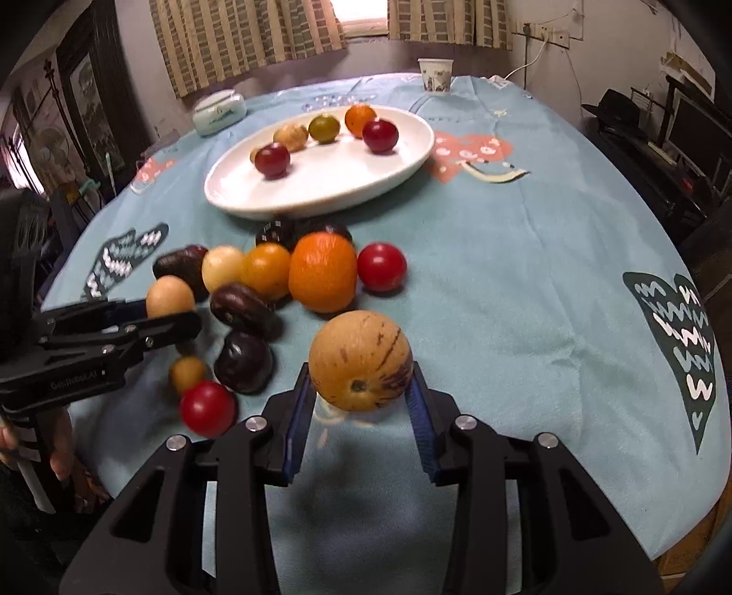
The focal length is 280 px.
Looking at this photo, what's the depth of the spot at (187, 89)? The depth is 89 centimetres.
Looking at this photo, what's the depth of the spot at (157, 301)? The depth is 14 centimetres.
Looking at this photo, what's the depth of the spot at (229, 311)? The depth is 15 centimetres.
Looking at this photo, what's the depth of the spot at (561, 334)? The depth is 13 centimetres.
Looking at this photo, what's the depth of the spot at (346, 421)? The depth is 13 centimetres.
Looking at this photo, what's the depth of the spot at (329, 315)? The depth is 17 centimetres.
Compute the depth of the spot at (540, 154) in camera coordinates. 26 centimetres from the camera.
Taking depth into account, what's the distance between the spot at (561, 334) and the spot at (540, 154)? It comes to 25 centimetres.
